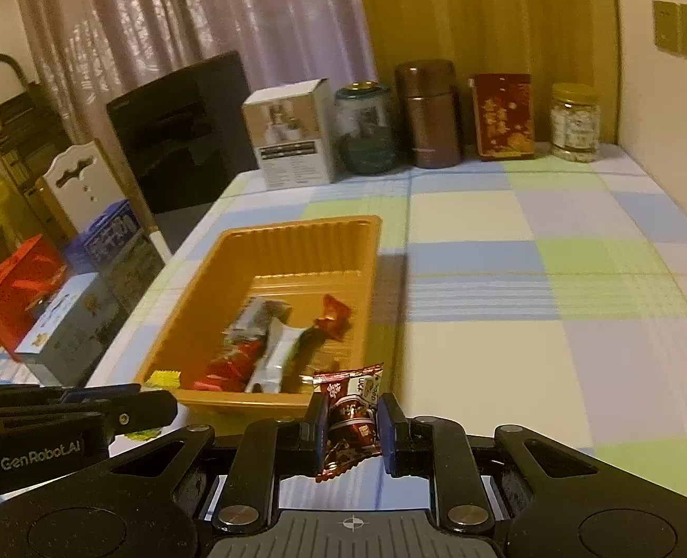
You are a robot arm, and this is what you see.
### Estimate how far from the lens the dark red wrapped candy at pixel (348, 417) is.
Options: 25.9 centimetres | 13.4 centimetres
13.4 centimetres

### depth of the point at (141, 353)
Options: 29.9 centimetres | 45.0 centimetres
45.0 centimetres

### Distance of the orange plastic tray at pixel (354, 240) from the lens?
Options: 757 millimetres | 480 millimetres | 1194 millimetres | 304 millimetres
480 millimetres

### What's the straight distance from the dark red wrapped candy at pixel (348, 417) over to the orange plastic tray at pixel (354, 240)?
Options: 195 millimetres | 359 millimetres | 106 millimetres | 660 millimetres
359 millimetres

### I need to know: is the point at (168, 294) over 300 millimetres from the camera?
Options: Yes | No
Yes

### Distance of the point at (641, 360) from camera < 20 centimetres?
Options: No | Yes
No

